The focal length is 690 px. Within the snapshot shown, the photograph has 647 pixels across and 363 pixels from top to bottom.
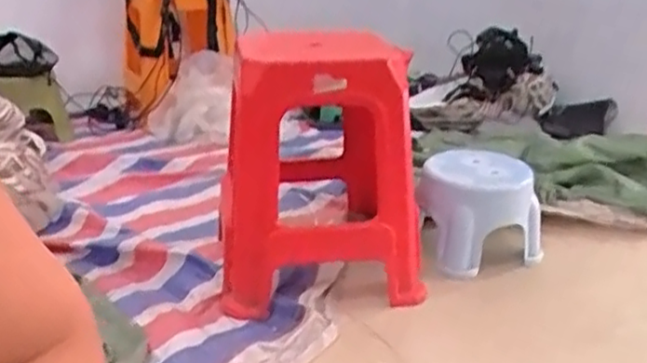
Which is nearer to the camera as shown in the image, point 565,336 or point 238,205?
point 565,336

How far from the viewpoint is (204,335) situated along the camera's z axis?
1.160 meters

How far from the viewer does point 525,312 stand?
1.128 m

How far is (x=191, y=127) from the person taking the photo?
6.095ft

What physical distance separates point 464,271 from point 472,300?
7.35 inches

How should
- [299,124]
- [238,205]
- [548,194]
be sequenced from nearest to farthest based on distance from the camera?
[238,205] → [548,194] → [299,124]

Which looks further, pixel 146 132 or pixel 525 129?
pixel 146 132

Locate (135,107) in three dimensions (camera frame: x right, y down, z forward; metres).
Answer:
(-0.528, -0.208, 1.944)

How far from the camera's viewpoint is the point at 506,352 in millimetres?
1116

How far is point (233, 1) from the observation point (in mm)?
1730

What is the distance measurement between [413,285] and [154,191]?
724mm

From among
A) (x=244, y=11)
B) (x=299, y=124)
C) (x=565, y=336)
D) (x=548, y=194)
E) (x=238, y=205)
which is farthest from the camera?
(x=299, y=124)

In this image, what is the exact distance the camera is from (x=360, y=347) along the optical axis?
3.990 feet

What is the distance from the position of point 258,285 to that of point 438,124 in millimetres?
757

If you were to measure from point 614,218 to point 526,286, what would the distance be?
1.288 ft

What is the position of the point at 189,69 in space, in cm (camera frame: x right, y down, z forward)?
(-36.2, -30.3, 187.2)

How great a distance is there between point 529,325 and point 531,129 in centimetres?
69.0

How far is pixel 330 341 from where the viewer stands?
49.68 inches

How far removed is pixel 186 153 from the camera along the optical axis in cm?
176.9

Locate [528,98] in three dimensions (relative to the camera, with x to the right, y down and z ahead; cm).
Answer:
(50.2, -20.4, 169.7)

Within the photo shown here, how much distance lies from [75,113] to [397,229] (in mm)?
1066

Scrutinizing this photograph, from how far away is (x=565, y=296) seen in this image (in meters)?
1.100

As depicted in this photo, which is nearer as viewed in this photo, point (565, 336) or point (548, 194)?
point (565, 336)
